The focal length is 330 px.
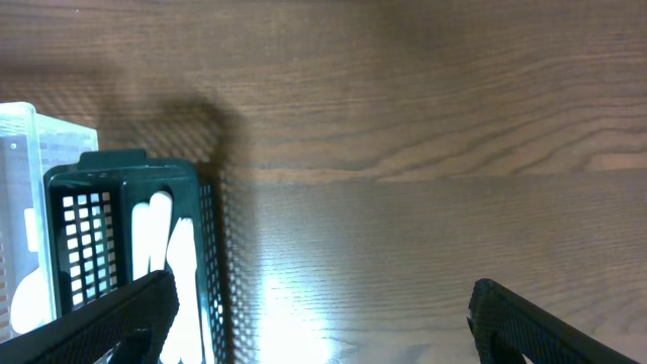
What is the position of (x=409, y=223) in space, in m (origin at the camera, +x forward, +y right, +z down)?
(0.353, 0.096, 0.047)

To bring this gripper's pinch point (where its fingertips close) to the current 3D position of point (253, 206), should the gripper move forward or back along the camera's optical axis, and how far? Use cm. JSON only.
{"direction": "forward", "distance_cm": 25.9}

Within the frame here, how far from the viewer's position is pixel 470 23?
0.344m

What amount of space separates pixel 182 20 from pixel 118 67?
85 mm

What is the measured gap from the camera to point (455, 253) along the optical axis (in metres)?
0.354

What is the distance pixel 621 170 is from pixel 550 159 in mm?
77

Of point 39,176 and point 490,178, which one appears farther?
point 490,178

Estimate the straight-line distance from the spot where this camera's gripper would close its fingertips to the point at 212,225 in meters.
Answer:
0.264

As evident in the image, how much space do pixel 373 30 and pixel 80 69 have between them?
31.6 centimetres

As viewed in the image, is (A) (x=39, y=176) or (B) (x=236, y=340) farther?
(B) (x=236, y=340)

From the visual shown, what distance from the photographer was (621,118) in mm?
347

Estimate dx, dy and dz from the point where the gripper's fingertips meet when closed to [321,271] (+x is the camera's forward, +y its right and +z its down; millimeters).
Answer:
(261, 2, 64)

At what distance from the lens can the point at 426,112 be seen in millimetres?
348

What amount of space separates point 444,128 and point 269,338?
0.296 metres

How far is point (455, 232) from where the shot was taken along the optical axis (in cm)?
35.3

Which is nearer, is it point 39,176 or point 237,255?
point 39,176

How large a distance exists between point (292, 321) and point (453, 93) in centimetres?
30.0

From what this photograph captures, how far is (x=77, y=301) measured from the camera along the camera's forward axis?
0.934 feet

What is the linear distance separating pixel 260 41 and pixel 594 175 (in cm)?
38.6

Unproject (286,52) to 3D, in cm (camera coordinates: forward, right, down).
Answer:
(34.7, -3.6, -13.6)

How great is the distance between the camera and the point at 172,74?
0.348 metres

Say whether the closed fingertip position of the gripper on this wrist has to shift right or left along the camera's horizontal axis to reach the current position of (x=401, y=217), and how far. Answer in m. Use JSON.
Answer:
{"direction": "right", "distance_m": 0.088}

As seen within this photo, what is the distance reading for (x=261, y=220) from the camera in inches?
13.93

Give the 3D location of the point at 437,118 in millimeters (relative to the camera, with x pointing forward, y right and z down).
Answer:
(349, 124, -66)

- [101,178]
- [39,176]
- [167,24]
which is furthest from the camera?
[167,24]

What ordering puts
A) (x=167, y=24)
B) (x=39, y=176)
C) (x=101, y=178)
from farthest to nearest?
1. (x=167, y=24)
2. (x=101, y=178)
3. (x=39, y=176)

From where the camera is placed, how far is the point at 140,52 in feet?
1.139
